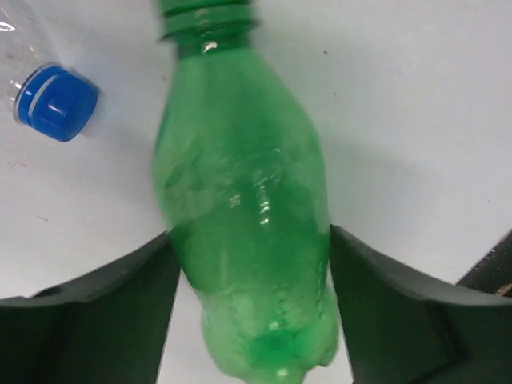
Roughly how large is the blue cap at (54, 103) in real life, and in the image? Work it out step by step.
True size ≈ 3.0 cm
Endpoints: (40, 132), (70, 73)
Size in pixels = sqrt((70 - 40)^2 + (132 - 73)^2) = 66 px
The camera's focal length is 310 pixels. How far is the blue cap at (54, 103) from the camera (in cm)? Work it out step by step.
Distance = focal length * true size / size in pixels = 310 * 3.0 / 66 = 14.1 cm
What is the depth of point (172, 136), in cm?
10.7
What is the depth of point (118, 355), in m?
0.081
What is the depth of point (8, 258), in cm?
25.2
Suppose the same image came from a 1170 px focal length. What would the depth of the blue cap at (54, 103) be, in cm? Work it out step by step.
Distance = focal length * true size / size in pixels = 1170 * 3.0 / 66 = 53.2 cm
